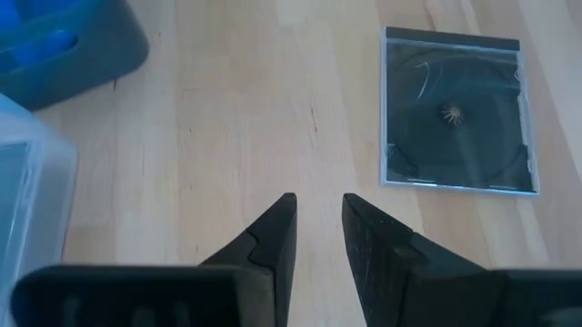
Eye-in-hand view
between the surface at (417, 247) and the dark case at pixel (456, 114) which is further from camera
The dark case at pixel (456, 114) is the farther one.
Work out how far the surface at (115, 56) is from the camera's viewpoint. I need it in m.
Its depth is about 0.225m.
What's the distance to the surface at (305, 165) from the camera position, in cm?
About 24.0cm from the camera.
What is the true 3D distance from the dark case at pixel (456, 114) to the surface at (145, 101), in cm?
Somewhere around 26.4cm.
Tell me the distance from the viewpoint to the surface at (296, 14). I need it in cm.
About 27.3cm.
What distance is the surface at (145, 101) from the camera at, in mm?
247mm or so.
